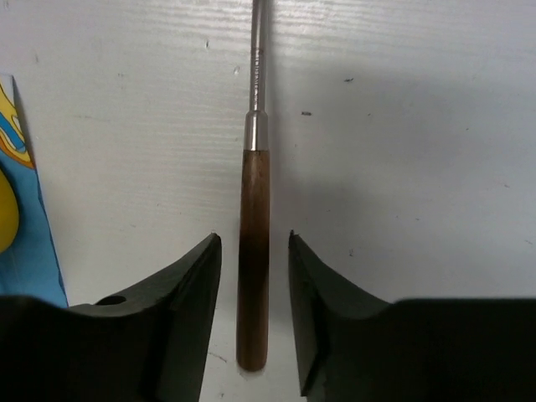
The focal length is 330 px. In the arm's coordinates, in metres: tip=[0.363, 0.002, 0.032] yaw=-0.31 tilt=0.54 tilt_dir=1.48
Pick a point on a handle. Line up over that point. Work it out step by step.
Handle: pixel (254, 251)
Spot straight below the gripper: (254, 242)
Gap right in the image ~ 0.003 m
Gap up in the image ~ 0.006 m, after correcting for the viewing angle (in raw pixels, the point is below the landing spot)
Image right, in the arm's axes = (cos(yaw), sin(yaw)) = (cos(-0.31), sin(-0.31)) = (0.952, -0.305)
Image up, in the arm's axes = (-sin(yaw), cos(yaw)) = (0.305, 0.952)
Move = gap right * image right + gap up * image up = 0.003 * (0.952, -0.305) + 0.006 * (0.305, 0.952) = (0.005, 0.005) m
Goal = tip + move = (0.363, 0.002) + (0.005, 0.005) = (0.368, 0.007) m
Length of the move = sqrt(0.005**2 + 0.005**2) = 0.007 m
Lined up before moving (within 0.02 m)? 0.007 < 0.02, so yes
